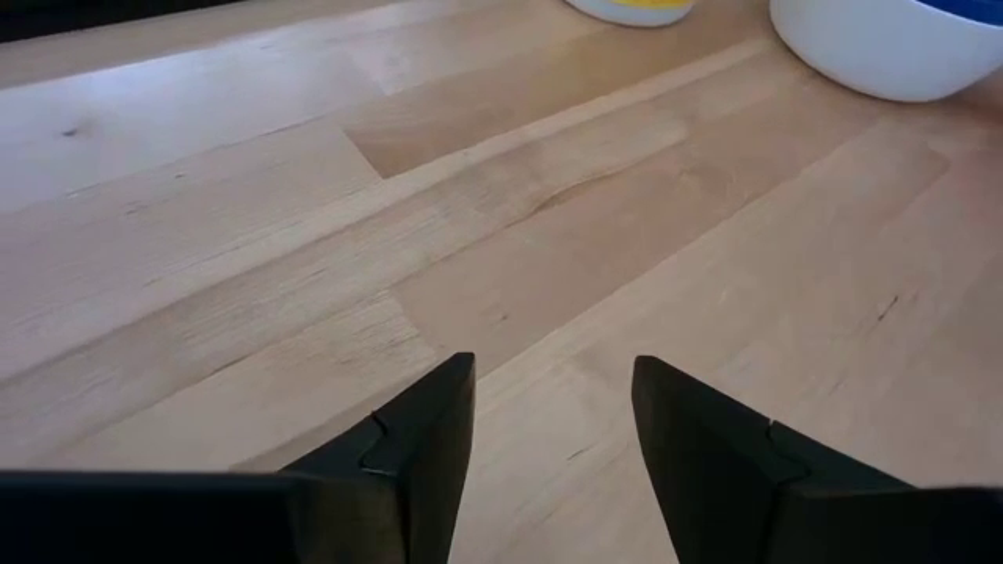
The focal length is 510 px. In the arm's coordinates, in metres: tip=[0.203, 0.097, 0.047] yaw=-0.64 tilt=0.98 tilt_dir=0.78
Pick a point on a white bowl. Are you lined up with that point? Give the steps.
White bowl: at (900, 49)
Going straight down, the gripper lands at: (502, 452)
Error right in the picture ≈ 0.220 m
Error up in the picture ≈ 0.226 m
Picture right, in the arm's axes = (cos(yaw), sin(yaw)) = (cos(-0.64), sin(-0.64)) = (0.802, -0.597)
Picture up, in the arm's axes = (-sin(yaw), cos(yaw)) = (0.597, 0.802)
Move = error right × picture right + error up × picture up = 0.220 × (0.802, -0.597) + 0.226 × (0.597, 0.802) = (0.311, 0.050) m
Goal = tip + move = (0.203, 0.097) + (0.311, 0.050) = (0.514, 0.147) m
Length of the move = √(0.311² + 0.050²) = 0.315 m
Lined up (within 0.02 m)? 0.315 ≥ 0.02, so no
